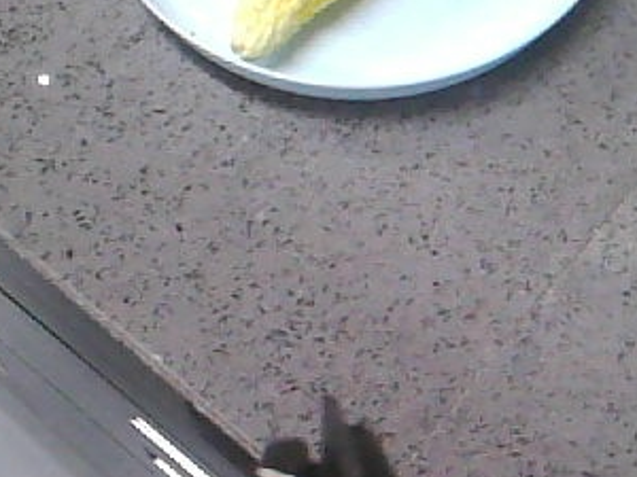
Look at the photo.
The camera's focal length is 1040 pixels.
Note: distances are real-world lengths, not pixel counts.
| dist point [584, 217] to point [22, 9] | 0.208m |
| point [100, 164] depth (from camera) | 0.343m |
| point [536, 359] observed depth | 0.312m |
